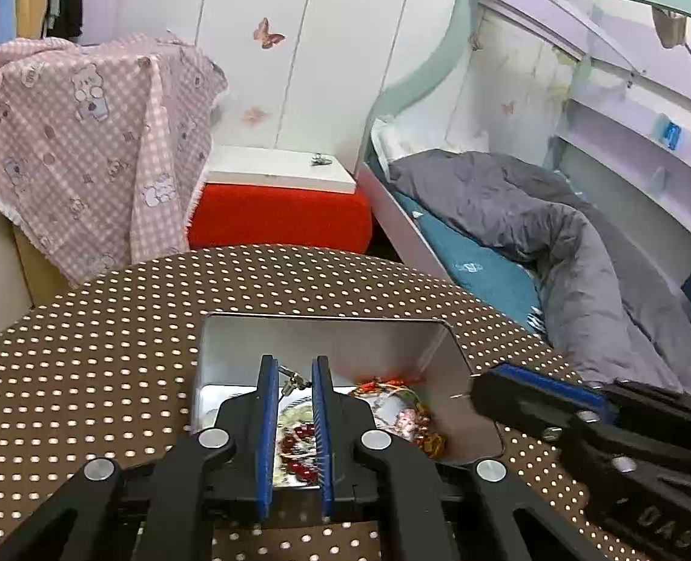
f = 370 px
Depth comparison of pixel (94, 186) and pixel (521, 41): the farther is pixel (521, 41).
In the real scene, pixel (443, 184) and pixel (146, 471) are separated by 1320 mm, point to point.
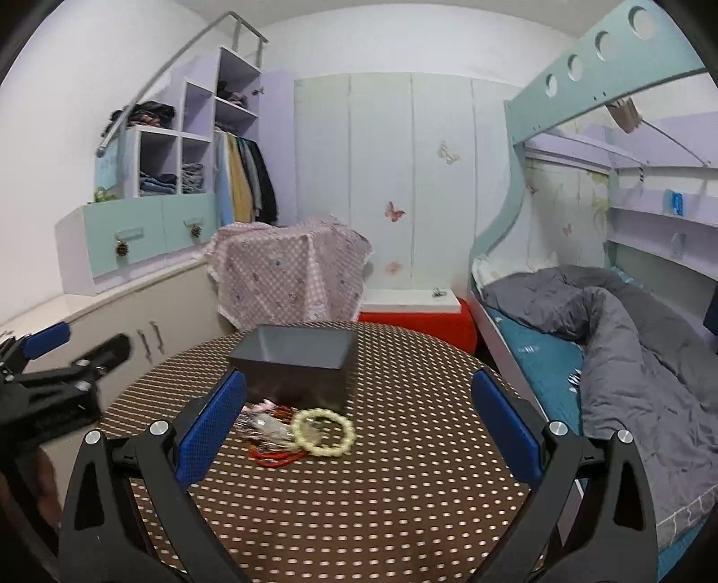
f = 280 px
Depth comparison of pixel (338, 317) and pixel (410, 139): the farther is pixel (410, 139).
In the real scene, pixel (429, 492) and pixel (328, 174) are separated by 1728 mm, point to point.
